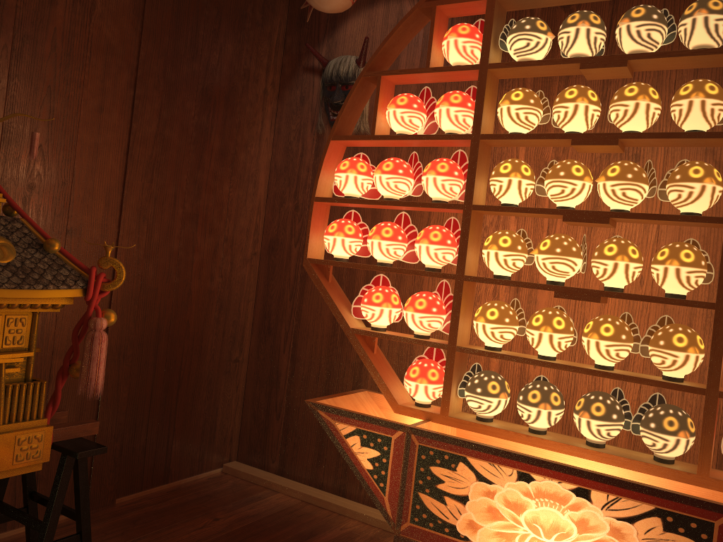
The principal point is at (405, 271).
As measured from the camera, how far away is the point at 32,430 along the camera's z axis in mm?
1719

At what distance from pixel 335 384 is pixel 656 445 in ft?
5.25

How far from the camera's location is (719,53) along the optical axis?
1621mm

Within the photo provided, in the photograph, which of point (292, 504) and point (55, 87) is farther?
point (292, 504)

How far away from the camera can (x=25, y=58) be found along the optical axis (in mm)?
2083

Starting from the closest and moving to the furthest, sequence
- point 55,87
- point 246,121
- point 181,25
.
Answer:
point 55,87
point 181,25
point 246,121

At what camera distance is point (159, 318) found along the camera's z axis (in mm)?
2660

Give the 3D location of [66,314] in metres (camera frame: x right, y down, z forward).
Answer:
(-1.25, 0.16, 2.29)

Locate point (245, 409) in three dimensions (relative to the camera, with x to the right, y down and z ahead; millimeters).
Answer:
(-807, 700, 3150)

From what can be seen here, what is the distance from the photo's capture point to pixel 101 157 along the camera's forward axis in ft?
7.72

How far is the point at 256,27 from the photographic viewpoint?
298 cm

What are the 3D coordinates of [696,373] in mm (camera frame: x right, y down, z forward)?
(1012, 357, 2167)

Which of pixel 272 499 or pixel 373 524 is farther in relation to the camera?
pixel 272 499

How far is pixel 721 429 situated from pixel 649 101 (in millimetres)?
1160

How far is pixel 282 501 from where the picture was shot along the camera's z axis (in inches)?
109

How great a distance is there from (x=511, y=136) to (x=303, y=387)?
1665mm

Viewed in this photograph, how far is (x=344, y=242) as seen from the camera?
216 centimetres

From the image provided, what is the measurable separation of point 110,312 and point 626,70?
1635 mm

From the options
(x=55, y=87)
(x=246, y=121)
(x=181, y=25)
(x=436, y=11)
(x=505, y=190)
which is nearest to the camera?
(x=505, y=190)

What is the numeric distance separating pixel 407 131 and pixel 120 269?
3.28 feet

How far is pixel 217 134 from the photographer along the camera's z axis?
2.84 meters

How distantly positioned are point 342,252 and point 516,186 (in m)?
0.66

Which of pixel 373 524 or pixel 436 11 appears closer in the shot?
pixel 436 11
